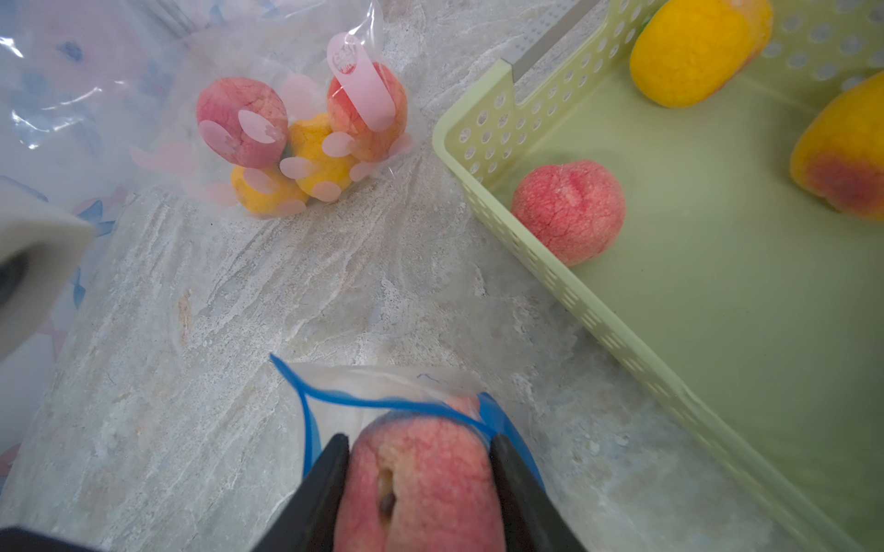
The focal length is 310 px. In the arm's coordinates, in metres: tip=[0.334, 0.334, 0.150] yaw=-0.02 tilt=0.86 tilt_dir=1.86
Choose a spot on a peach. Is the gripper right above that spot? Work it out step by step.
Peach: at (420, 492)
Going straight down, the gripper lands at: (424, 452)
Error right in the picture: about 0.004 m
Error up in the picture: about -0.006 m
Picture right, in the arm's axes = (cos(yaw), sin(yaw)) = (cos(-0.02), sin(-0.02)) = (1.000, -0.020)
Picture up, in the arm's axes = (-sin(yaw), cos(yaw)) = (0.020, 1.000)
Move = error right * picture right + error up * picture up = 0.004 * (1.000, -0.020) + (-0.006) * (0.020, 1.000) = (0.004, -0.006) m
Target = tip + move = (0.334, 0.334) + (0.004, -0.006) = (0.338, 0.328) m
Distance to move = sqrt(0.004^2 + (-0.006)^2) = 0.007 m
Lined up (within 0.02 m)? 0.007 < 0.02, so yes
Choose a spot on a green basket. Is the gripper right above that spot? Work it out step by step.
Green basket: at (717, 311)
Going straight down, the gripper lands at: (424, 452)
Error right in the picture: about 0.146 m
Error up in the picture: about 0.064 m
Picture right, in the arm's axes = (cos(yaw), sin(yaw)) = (cos(-0.02), sin(-0.02)) = (1.000, -0.020)
Picture up, in the arm's axes = (-sin(yaw), cos(yaw)) = (0.020, 1.000)
Move = error right * picture right + error up * picture up = 0.146 * (1.000, -0.020) + 0.064 * (0.020, 1.000) = (0.147, 0.061) m
Target = tip + move = (0.334, 0.334) + (0.147, 0.061) = (0.481, 0.395) m
Distance to move = sqrt(0.147^2 + 0.061^2) = 0.159 m
Lined up (within 0.02 m)? 0.159 >= 0.02, so no
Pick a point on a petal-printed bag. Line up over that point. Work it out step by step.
Petal-printed bag: at (296, 143)
Going straight down, the gripper lands at: (424, 452)
Error right in the picture: about -0.114 m
Error up in the picture: about 0.176 m
Picture right, in the arm's axes = (cos(yaw), sin(yaw)) = (cos(-0.02), sin(-0.02)) = (1.000, -0.020)
Picture up, in the arm's axes = (-sin(yaw), cos(yaw)) = (0.020, 1.000)
Move = error right * picture right + error up * picture up = -0.114 * (1.000, -0.020) + 0.176 * (0.020, 1.000) = (-0.110, 0.178) m
Target = tip + move = (0.334, 0.334) + (-0.110, 0.178) = (0.224, 0.512) m
Distance to move = sqrt((-0.110)^2 + 0.178^2) = 0.209 m
Already lined up (within 0.02 m)? 0.209 >= 0.02, so no
